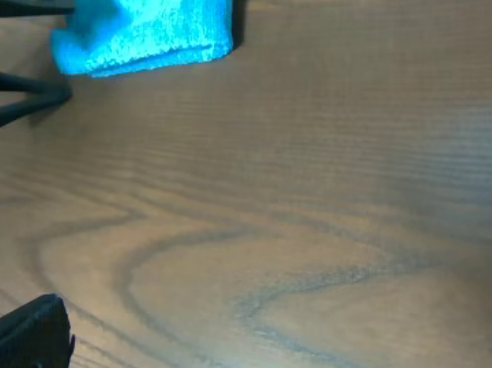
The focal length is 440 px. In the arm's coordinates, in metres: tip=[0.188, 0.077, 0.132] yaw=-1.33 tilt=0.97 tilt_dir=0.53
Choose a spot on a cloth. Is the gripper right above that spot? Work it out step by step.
Cloth: at (149, 22)
Spot straight below the gripper: (386, 366)
Offset right in the image ≈ -0.150 m
Offset up in the image ≈ 0.243 m
Image right, in the arm's axes = (cos(yaw), sin(yaw)) = (cos(-1.33), sin(-1.33)) = (0.238, -0.971)
Image up, in the arm's axes = (-sin(yaw), cos(yaw)) = (0.971, 0.238)
Move = offset right × image right + offset up × image up = -0.150 × (0.238, -0.971) + 0.243 × (0.971, 0.238) = (0.200, 0.203) m
New position = tip + move = (0.188, 0.077) + (0.200, 0.203) = (0.388, 0.280) m
Length of the move = √(0.200² + 0.203²) = 0.285 m
Lined up (within 0.02 m)? 0.285 ≥ 0.02, so no
